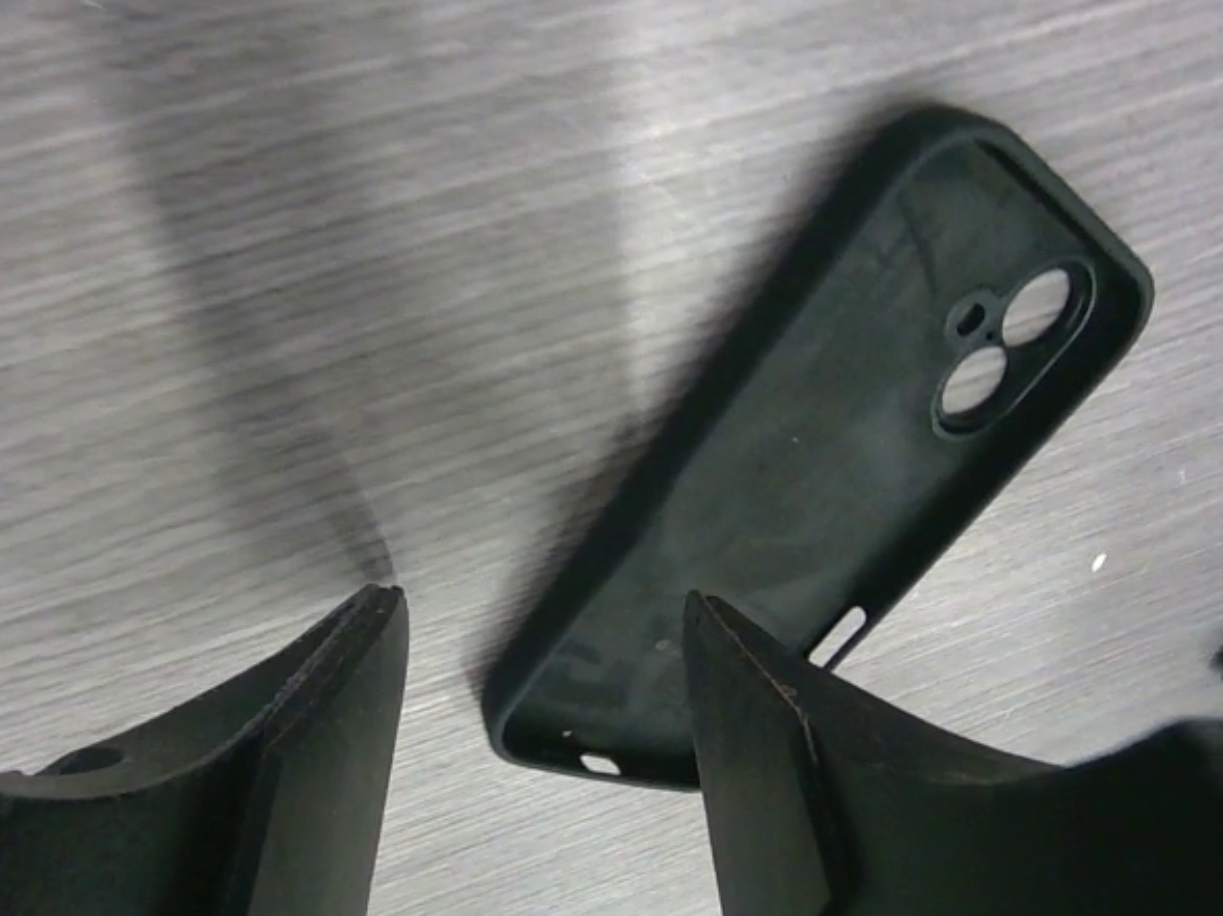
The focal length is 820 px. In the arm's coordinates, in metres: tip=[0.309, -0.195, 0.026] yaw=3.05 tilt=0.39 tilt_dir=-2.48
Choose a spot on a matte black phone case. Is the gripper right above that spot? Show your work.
Matte black phone case: pixel (810, 476)
Going straight down, the gripper lands at: (522, 558)
Offset right in the image ≈ 0.060 m
Offset up in the image ≈ 0.010 m
Image right, in the arm's axes = (cos(yaw), sin(yaw)) = (cos(3.05), sin(3.05)) = (-0.996, 0.091)
Image up, in the arm's axes = (-sin(yaw), cos(yaw)) = (-0.091, -0.996)
Move = offset right × image right + offset up × image up = 0.060 × (-0.996, 0.091) + 0.010 × (-0.091, -0.996) = (-0.061, -0.005) m
Target = tip + move = (0.309, -0.195) + (-0.061, -0.005) = (0.248, -0.200) m
Length of the move = √((-0.061)² + (-0.005)²) = 0.061 m
Lined up (within 0.02 m)? 0.061 ≥ 0.02, so no
